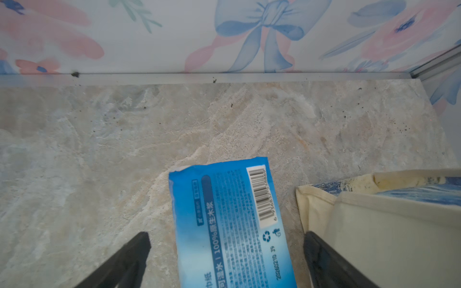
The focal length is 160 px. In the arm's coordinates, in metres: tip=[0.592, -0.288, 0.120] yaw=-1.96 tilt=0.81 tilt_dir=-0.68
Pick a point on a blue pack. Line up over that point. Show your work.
Blue pack: pixel (231, 241)
Where the gripper would land: (216, 229)
Offset right in the picture: about 0.011 m
Offset up in the picture: about -0.008 m
Picture right, in the arm's axes = (cos(yaw), sin(yaw)) = (cos(-1.96), sin(-1.96)) = (-0.379, -0.925)
Picture up, in the arm's axes = (-sin(yaw), cos(yaw)) = (0.925, -0.379)
Move = offset right * picture right + offset up * picture up = 0.011 * (-0.379, -0.925) + (-0.008) * (0.925, -0.379) = (-0.012, -0.007) m
Goal = tip + move = (0.592, -0.288) + (-0.012, -0.007) = (0.580, -0.295) m
Distance to move = sqrt((-0.012)^2 + (-0.007)^2) = 0.014 m
Lined up before moving (within 0.02 m)? 0.014 < 0.02, so yes
